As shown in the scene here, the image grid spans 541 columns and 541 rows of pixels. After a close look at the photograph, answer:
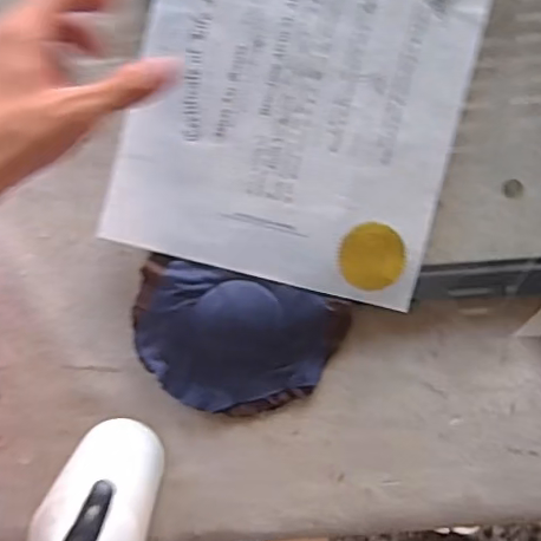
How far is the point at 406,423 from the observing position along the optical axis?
0.55m

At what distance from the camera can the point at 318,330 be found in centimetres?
51.2

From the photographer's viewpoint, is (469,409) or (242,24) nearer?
(242,24)

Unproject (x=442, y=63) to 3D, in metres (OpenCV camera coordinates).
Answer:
(0.129, -0.156, 0.501)

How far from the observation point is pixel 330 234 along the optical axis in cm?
50.1

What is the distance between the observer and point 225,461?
539 millimetres

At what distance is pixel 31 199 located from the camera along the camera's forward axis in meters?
0.51

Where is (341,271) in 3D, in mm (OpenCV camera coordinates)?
(53, 0, 503)

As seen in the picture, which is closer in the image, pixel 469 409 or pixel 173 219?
pixel 173 219

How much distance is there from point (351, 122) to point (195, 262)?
0.16 meters

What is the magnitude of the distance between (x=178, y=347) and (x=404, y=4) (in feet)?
1.01

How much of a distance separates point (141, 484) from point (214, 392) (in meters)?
0.11

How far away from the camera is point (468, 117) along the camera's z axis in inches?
20.62

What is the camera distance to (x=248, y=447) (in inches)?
21.27

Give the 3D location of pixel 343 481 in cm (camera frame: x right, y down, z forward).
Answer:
(5.8, 17.0, 54.4)

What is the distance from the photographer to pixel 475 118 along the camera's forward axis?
52.3cm

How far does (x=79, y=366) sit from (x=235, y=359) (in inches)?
4.93

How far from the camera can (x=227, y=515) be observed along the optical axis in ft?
1.78

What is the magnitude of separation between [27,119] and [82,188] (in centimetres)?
23.9

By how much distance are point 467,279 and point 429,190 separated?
0.08 meters
